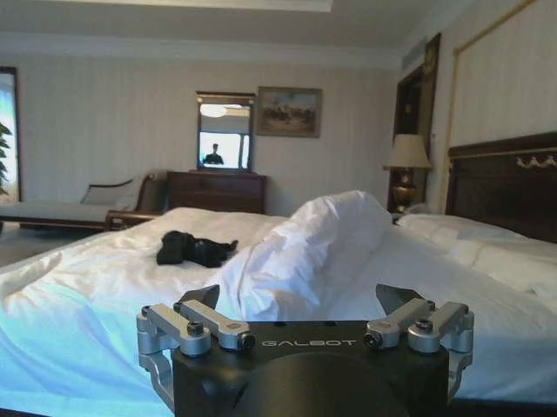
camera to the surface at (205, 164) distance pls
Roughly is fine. 15 feet.
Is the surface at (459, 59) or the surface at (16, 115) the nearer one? The surface at (459, 59).
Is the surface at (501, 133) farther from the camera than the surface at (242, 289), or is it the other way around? The surface at (501, 133).
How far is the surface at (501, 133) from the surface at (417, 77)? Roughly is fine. 6 feet.
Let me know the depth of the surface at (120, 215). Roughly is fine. 8 feet.
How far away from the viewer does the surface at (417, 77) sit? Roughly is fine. 12 feet.
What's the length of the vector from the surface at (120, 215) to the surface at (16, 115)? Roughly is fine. 11 feet.
